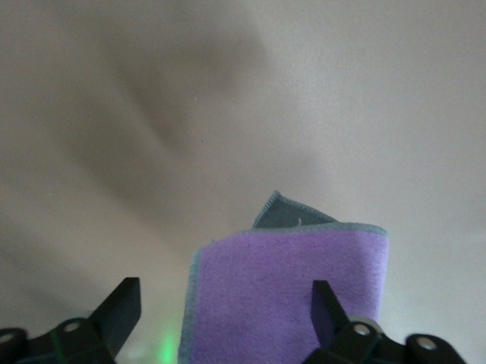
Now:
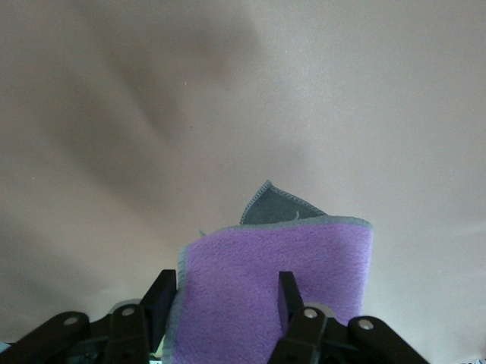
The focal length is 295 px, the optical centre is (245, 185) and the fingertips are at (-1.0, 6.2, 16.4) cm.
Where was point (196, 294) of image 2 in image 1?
[209, 307]
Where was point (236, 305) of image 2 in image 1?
[252, 315]
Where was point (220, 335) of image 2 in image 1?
[236, 349]
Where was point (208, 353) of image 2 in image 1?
out of view
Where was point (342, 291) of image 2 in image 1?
[362, 302]
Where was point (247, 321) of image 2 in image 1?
[265, 331]
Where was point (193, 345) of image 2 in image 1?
[207, 362]
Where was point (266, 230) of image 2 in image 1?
[282, 234]
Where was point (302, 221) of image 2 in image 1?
[320, 226]
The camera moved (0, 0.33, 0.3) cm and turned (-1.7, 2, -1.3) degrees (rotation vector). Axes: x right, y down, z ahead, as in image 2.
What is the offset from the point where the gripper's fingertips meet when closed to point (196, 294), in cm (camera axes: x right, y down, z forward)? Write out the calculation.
Same point in image 1: (209, 307)
Lens distortion: small
With the camera's turn undone = (209, 307) rotated by (1.7, -2, 1.3) degrees = (196, 296)
Shift in y = 296 - 294 = 2 px, too small to triangulate
Depth ≈ 17.5 cm
Right of the camera = (x - centre x) * depth / focal length = (196 - 245) * 17.5 / 295 = -2.9 cm
Down from the camera = (y - centre y) * depth / focal length = (294 - 185) * 17.5 / 295 = 6.5 cm
Offset = (right, down, depth) - fingertips = (-2.9, 6.5, 17.5) - (-1.0, 6.2, 16.4) = (-1.9, 0.3, 1.1) cm
Between the fingers? maybe
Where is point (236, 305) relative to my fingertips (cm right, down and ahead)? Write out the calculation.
Same point in image 1: (252, 315)
Lens distortion: small
With the camera's turn undone = (252, 315) rotated by (1.7, -2, 1.3) degrees = (239, 305)
Shift in x = 239 - 236 = 3 px, too small to triangulate
Depth ≈ 17.2 cm
Right of the camera = (x - centre x) * depth / focal length = (236 - 245) * 17.2 / 295 = -0.5 cm
Down from the camera = (y - centre y) * depth / focal length = (305 - 185) * 17.2 / 295 = 7.0 cm
Offset = (right, down, depth) - fingertips = (-0.5, 7.0, 17.2) - (-1.0, 6.2, 16.4) = (0.5, 0.8, 0.8) cm
Between the fingers? maybe
